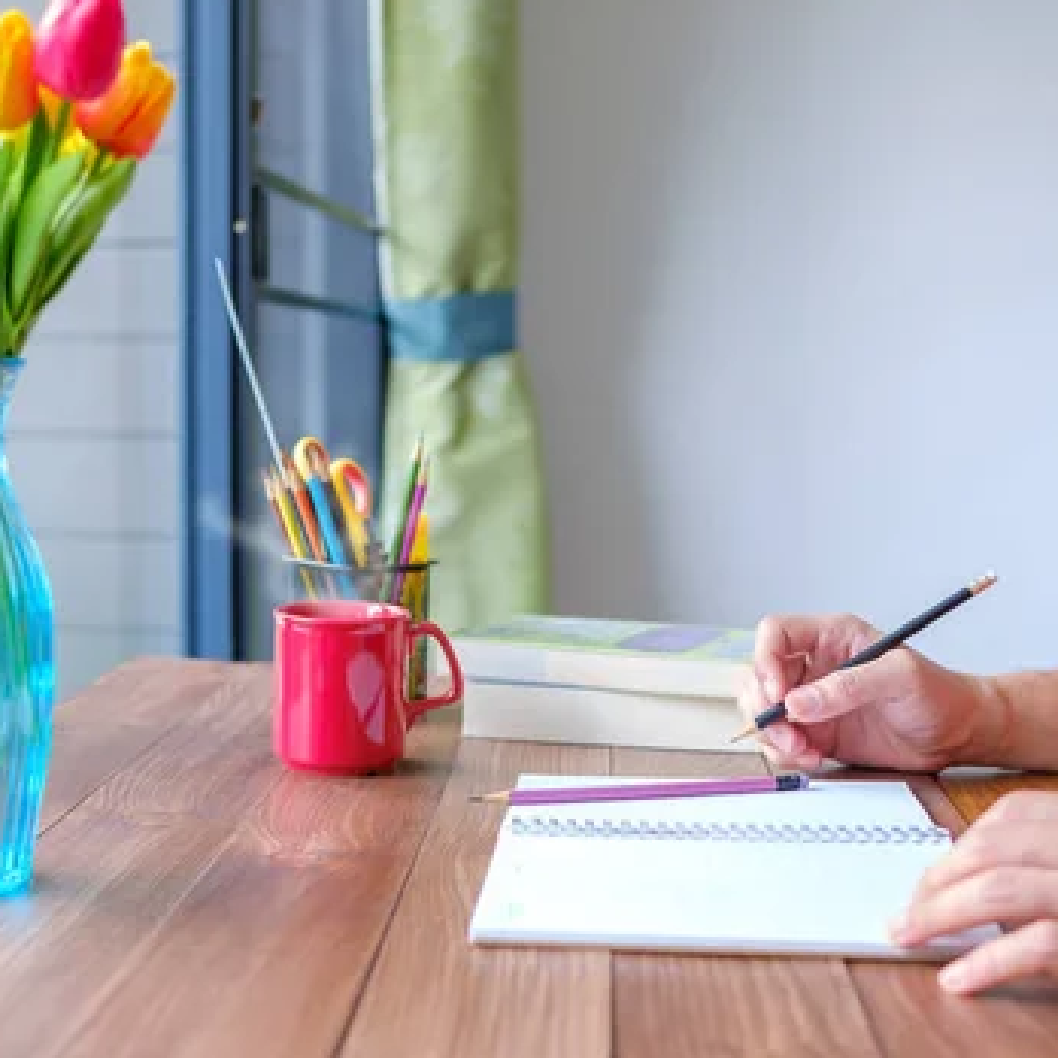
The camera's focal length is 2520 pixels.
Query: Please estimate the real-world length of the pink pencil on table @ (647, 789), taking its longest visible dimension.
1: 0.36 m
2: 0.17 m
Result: 2
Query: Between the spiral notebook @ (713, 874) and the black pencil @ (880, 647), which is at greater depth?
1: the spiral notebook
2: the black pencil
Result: 2
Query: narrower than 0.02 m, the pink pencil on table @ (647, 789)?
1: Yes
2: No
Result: 1
